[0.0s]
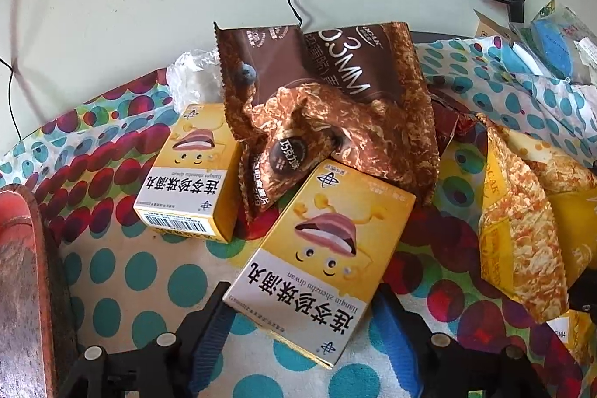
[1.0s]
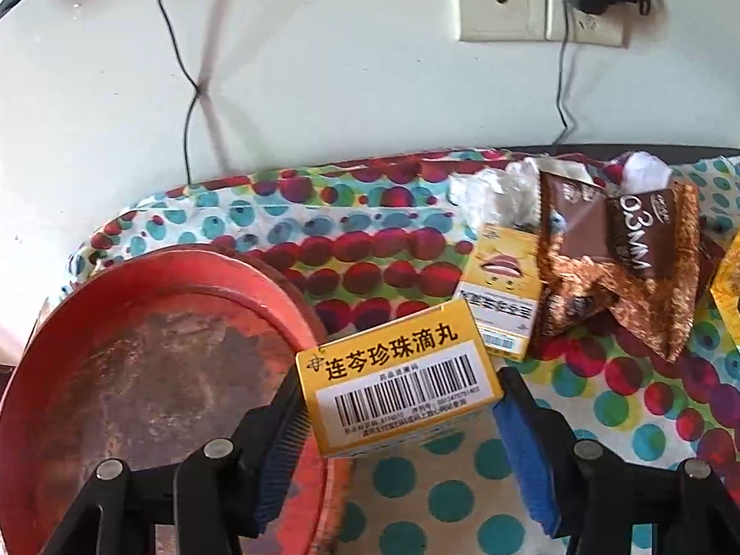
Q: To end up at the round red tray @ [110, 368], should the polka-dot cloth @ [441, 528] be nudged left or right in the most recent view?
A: Left
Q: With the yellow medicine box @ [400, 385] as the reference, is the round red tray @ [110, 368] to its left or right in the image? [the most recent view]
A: Left
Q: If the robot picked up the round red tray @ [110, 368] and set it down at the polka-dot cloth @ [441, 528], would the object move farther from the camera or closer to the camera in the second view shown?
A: Closer
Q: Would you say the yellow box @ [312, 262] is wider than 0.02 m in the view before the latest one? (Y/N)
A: Y
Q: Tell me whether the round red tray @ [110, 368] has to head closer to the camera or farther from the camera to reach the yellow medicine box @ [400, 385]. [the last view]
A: Closer
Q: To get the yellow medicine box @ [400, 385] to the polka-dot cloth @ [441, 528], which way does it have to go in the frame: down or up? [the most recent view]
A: Down
